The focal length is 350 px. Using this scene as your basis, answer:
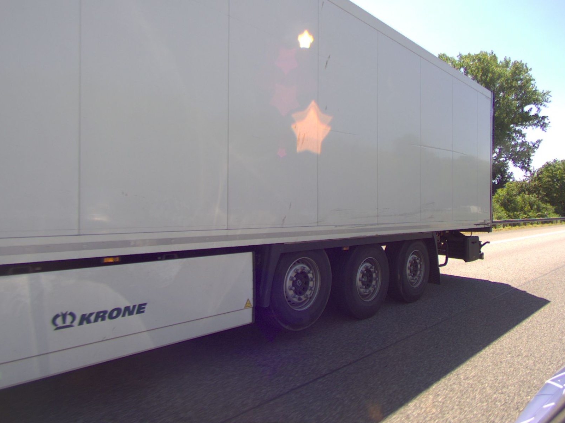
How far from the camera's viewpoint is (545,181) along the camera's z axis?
4662 centimetres

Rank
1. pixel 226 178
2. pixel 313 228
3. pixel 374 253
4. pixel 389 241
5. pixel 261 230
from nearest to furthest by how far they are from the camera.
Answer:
pixel 226 178 < pixel 261 230 < pixel 313 228 < pixel 389 241 < pixel 374 253

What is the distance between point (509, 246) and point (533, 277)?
6903mm

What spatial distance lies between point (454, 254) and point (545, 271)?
2.77m

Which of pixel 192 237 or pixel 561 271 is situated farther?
pixel 561 271

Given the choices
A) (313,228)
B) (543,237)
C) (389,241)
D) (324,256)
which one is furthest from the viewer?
(543,237)

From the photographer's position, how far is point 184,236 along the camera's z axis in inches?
109

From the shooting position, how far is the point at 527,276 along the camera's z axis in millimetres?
7756

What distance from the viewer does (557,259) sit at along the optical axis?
407 inches

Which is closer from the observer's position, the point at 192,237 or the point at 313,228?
the point at 192,237

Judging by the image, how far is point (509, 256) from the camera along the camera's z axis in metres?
10.9

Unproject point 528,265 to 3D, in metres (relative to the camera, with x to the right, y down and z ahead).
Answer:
(6.47, 1.36, 9.34)

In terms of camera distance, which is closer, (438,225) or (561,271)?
(438,225)

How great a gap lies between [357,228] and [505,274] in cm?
554

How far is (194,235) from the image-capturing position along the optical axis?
2823 mm

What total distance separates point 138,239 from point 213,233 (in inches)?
24.8

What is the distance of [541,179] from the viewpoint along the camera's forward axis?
147 feet

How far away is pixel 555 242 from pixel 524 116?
74211 millimetres

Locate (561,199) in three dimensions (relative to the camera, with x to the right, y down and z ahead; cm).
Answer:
(4187, -179, 5342)

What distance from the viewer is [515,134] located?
7952 cm

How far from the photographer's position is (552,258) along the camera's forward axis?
1044cm

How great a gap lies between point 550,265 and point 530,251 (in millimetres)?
3663

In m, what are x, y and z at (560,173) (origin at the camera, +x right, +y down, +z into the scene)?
(41.26, -5.40, 52.71)
